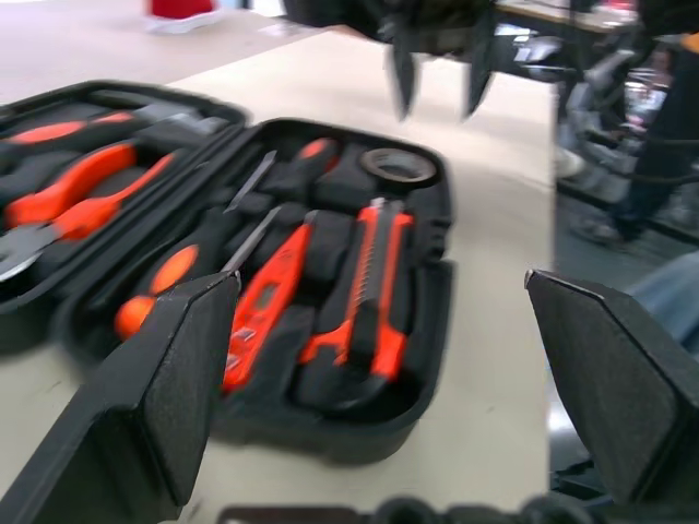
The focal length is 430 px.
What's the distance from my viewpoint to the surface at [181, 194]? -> The camera is 21.3 cm from the surface at [181, 194].
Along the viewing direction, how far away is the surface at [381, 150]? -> Approximately 30.9 cm.
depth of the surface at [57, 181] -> It's 20.3 cm away.
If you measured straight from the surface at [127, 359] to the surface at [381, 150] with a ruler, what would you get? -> About 26.9 cm.
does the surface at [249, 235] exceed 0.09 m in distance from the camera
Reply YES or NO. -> YES.
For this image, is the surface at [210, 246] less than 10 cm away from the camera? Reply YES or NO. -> NO.
